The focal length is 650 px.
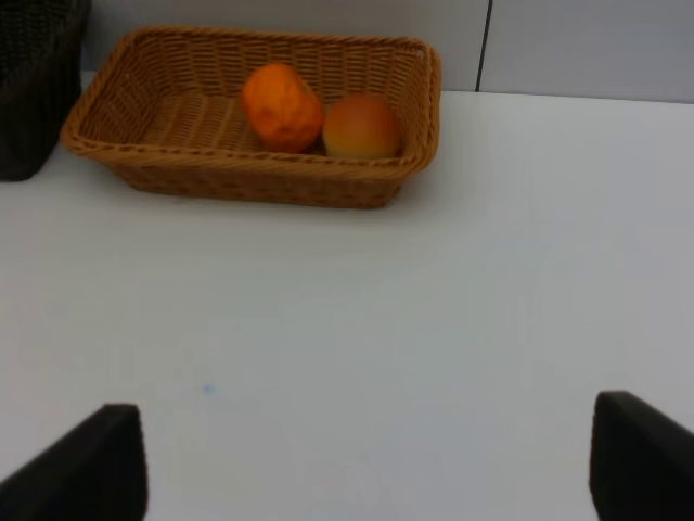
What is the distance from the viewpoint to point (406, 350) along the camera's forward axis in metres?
0.409

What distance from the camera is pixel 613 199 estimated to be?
50.3 centimetres

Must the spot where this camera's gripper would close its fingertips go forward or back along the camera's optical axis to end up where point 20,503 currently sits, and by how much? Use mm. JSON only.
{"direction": "back", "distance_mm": 34}

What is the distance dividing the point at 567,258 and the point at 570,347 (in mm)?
78

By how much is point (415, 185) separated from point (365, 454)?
0.770 feet

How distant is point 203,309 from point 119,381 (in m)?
0.069

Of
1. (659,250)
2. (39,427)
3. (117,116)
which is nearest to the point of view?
(39,427)

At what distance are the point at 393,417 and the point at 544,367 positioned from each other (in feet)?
0.326

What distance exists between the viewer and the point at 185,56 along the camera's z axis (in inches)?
22.99

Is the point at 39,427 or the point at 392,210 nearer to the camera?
the point at 39,427

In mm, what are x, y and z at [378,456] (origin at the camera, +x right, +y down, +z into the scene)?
(19, 105, 361)

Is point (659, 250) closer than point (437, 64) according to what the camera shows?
Yes

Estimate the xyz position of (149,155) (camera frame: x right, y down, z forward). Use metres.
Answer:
(-0.137, -0.076, 0.460)

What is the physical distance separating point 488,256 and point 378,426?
0.513 feet

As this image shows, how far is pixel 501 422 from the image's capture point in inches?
14.69

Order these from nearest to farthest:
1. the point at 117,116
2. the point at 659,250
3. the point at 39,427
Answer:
the point at 39,427 < the point at 659,250 < the point at 117,116

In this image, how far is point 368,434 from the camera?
370 millimetres

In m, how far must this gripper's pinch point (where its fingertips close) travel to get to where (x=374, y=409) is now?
0.267

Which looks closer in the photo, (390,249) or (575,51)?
(390,249)

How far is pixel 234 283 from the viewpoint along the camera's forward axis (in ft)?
1.480

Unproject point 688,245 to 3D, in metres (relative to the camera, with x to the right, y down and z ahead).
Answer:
(0.242, -0.013, 0.466)

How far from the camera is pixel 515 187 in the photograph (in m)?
0.515

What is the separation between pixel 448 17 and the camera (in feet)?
1.869

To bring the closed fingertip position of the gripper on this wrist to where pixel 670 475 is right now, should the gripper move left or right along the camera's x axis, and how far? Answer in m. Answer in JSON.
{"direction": "right", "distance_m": 0.044}

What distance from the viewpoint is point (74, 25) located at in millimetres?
536

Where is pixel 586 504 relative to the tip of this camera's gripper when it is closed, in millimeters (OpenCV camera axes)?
(120, 93, 221)

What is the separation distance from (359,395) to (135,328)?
0.506 feet
